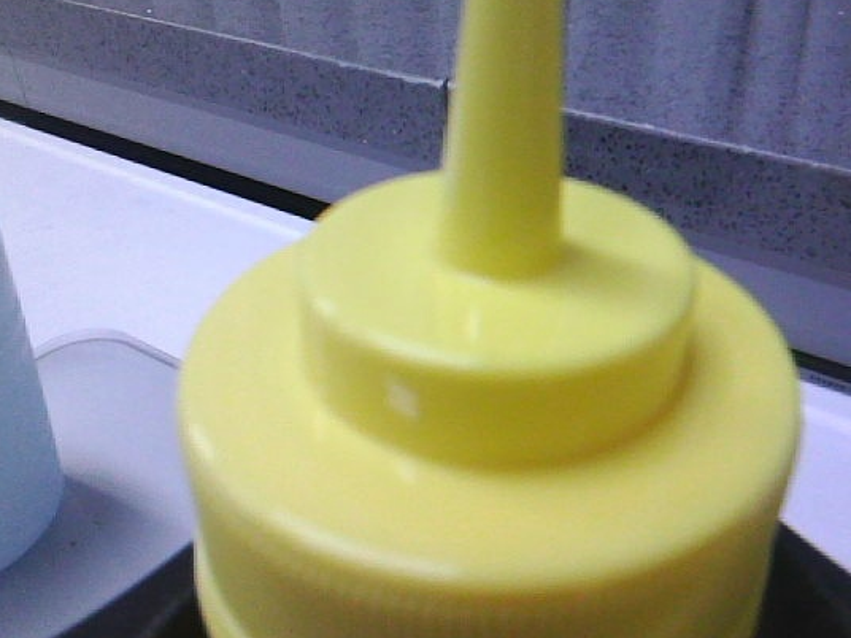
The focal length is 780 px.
**Question:** Taking x as the pixel column, increasing rightward, which object would argmin over x return: the cup @ (24, 472) or the bottle @ (489, 424)?
1. the cup
2. the bottle
**Answer:** 1. the cup

**Question:** If depth is the z coordinate along the optical axis, pointing away from the lens, is the depth of the cup @ (24, 472) lower than that of the bottle @ (489, 424)?
1. no
2. yes
**Answer:** 1. no

**Question:** Suppose someone stood far beyond both objects, looking straight back toward the camera. Which would be nearer to them, the bottle @ (489, 424) or the cup @ (24, 472)?
1. the cup
2. the bottle
**Answer:** 1. the cup

**Question:** In Hebrew reading order, which of the cup @ (24, 472) or the bottle @ (489, 424) would be read last?
1. the cup
2. the bottle
**Answer:** 1. the cup

